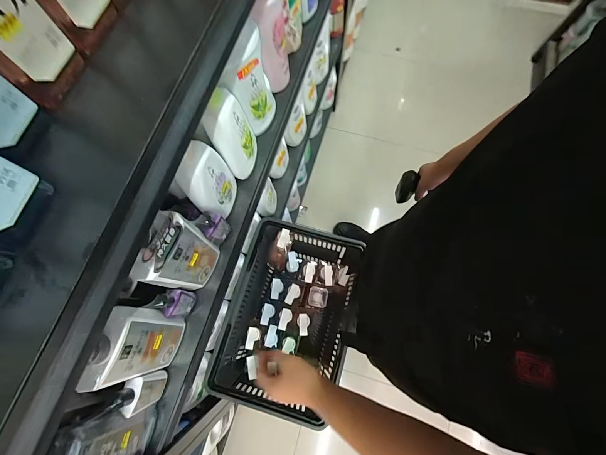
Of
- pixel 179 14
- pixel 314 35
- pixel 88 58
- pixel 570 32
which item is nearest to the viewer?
pixel 88 58

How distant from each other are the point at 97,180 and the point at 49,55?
0.12 meters

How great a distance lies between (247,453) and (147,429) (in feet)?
3.43

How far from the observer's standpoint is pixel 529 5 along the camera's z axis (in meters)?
1.93

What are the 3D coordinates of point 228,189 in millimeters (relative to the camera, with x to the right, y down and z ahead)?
(-147, -75, 569)

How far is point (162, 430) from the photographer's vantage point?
19.98 inches

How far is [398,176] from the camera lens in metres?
1.93

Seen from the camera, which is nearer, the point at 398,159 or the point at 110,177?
the point at 110,177

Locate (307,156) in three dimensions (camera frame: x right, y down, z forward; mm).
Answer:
(22, -346, 1413)

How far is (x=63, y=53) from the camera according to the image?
0.910 ft

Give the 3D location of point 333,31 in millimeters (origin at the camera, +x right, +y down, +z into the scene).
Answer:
(120, -778, 1145)

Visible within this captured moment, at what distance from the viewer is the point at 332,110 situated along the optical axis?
1.67 metres

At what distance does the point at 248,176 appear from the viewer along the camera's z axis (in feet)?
2.06

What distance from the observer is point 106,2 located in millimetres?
306

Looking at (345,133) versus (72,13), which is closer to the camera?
(72,13)

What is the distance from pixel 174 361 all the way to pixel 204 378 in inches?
9.65

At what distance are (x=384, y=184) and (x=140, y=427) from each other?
1775 mm

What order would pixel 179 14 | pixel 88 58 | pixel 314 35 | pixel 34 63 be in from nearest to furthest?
pixel 34 63 < pixel 88 58 < pixel 179 14 < pixel 314 35

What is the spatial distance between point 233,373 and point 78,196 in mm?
725

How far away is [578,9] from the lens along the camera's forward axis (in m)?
1.50

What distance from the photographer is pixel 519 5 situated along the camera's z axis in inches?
76.59

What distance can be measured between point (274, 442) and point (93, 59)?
1.56 metres

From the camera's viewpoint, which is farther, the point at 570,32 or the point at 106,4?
the point at 570,32
